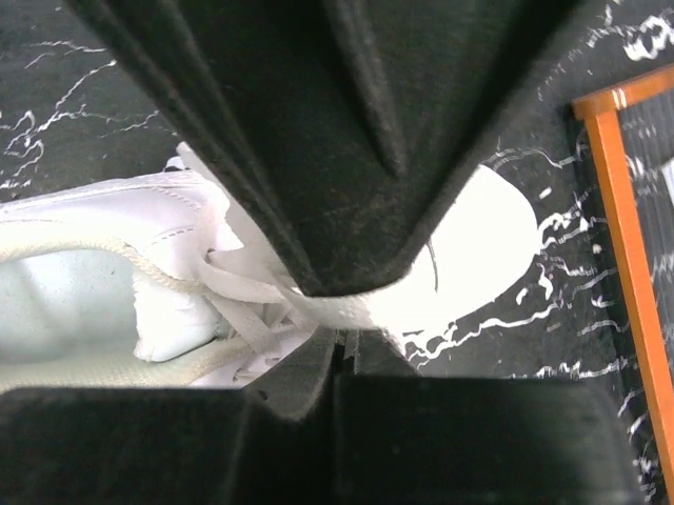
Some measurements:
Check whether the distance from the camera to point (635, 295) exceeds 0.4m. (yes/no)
No.
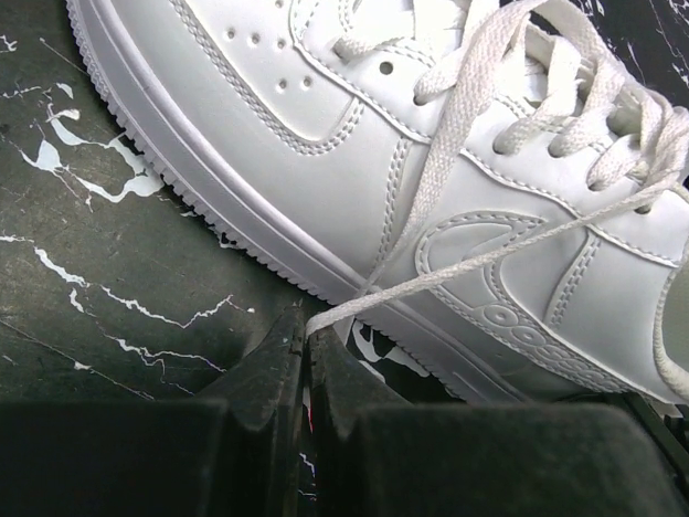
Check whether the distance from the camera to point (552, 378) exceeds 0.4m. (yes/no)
No.
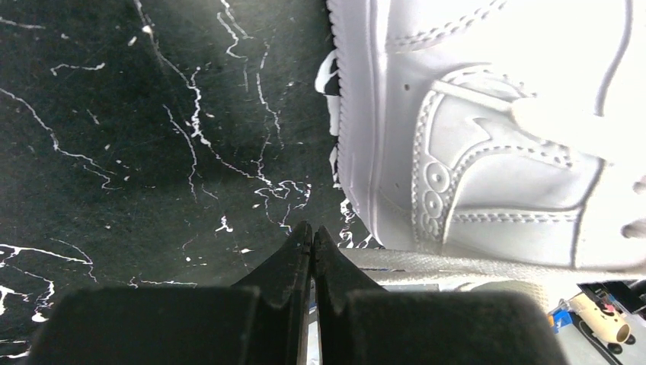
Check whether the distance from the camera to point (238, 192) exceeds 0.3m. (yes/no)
No.
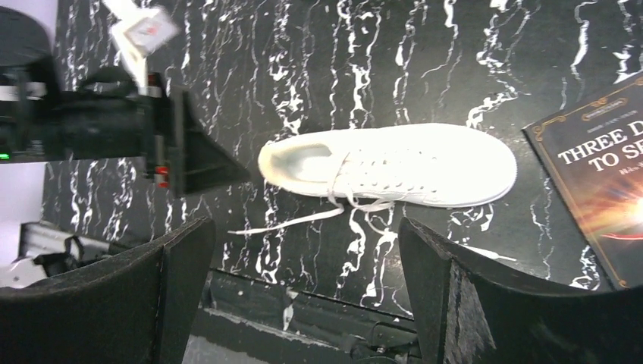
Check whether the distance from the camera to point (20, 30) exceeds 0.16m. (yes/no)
Yes.
